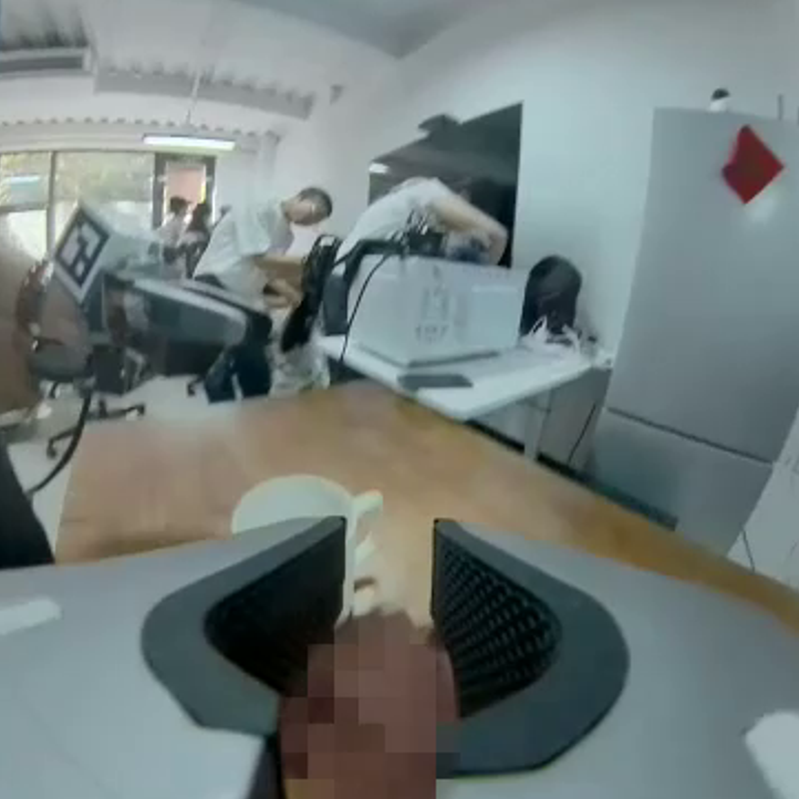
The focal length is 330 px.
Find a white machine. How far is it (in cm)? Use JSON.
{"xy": [419, 310], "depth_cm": 77.5}
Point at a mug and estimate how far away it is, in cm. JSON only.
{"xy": [282, 499], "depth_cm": 25.4}
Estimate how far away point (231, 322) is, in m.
0.249
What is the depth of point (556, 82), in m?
1.305
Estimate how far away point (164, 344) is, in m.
0.261
